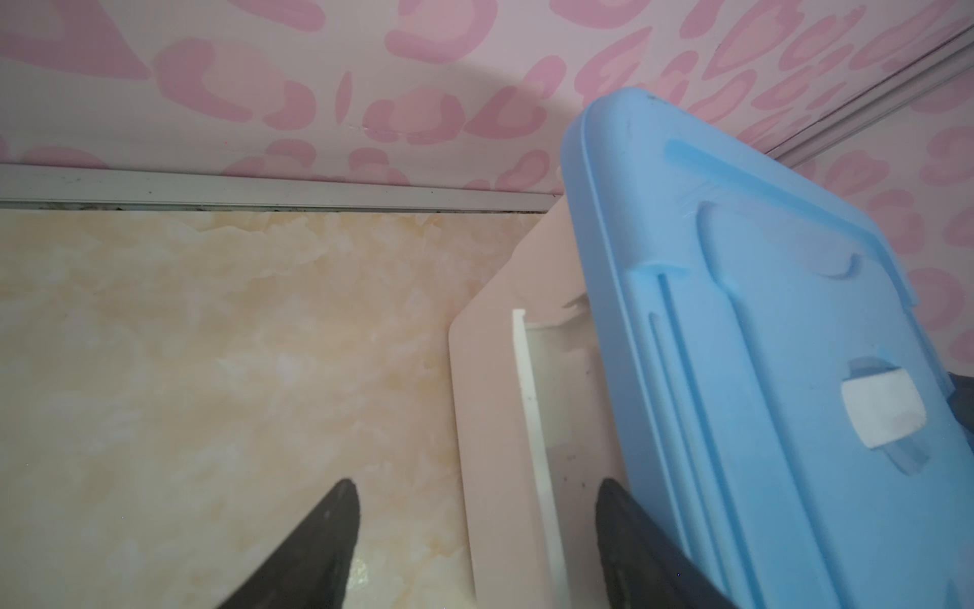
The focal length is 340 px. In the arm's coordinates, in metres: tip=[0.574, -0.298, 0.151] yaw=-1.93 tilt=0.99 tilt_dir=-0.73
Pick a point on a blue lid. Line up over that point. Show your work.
Blue lid: at (752, 297)
Spot straight below the gripper: (358, 485)
Error right in the picture ≈ 0.090 m
Error up in the picture ≈ 0.059 m
Picture right, in the arm's axes = (cos(yaw), sin(yaw)) = (cos(-1.93), sin(-1.93)) = (-0.352, -0.936)
Picture up, in the arm's axes = (-sin(yaw), cos(yaw)) = (0.936, -0.352)
Move = error right × picture right + error up × picture up = 0.090 × (-0.352, -0.936) + 0.059 × (0.936, -0.352) = (0.024, -0.105) m
Goal = tip + move = (0.574, -0.298) + (0.024, -0.105) = (0.598, -0.403) m
Distance to move = √(0.024² + (-0.105)²) = 0.108 m
Lined up to begin with (within 0.02 m)? 0.108 ≥ 0.02, so no
